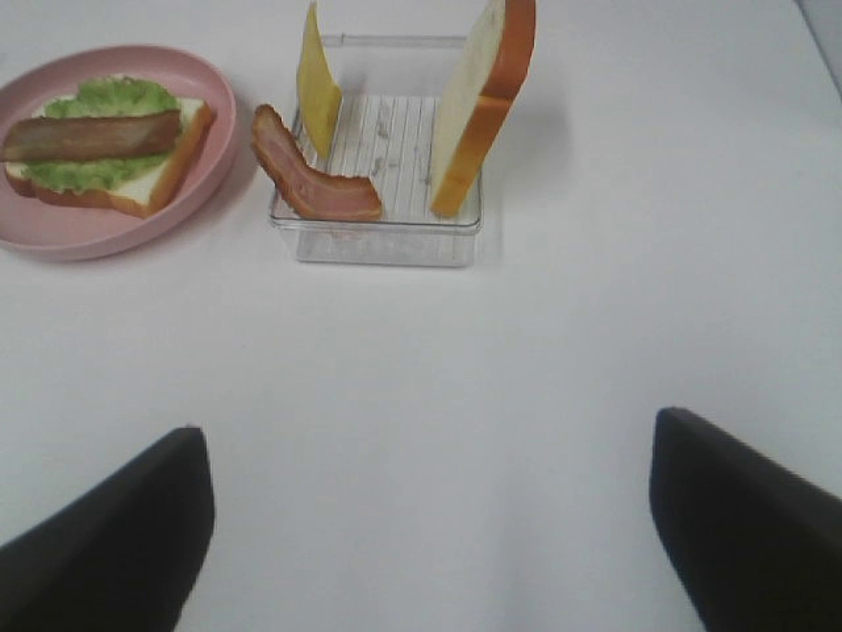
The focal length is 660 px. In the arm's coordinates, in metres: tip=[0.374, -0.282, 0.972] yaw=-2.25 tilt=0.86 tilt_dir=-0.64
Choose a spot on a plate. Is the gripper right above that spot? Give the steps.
Plate: pixel (57, 233)
Where the gripper would land: (430, 579)
Offset right in the picture ≈ -0.253 m
Offset up in the picture ≈ 0.224 m
Picture right, in the arm's axes = (cos(yaw), sin(yaw)) = (cos(-2.25), sin(-2.25)) = (-0.628, -0.778)
Picture up, in the arm's axes = (-sin(yaw), cos(yaw)) = (0.778, -0.628)
Move = offset right × picture right + offset up × picture up = -0.253 × (-0.628, -0.778) + 0.224 × (0.778, -0.628) = (0.333, 0.056) m
Goal = tip + move = (0.374, -0.282) + (0.333, 0.056) = (0.707, -0.226) m
Length of the move = √(0.333² + 0.056²) = 0.338 m
Lined up (within 0.02 m)? 0.338 ≥ 0.02, so no
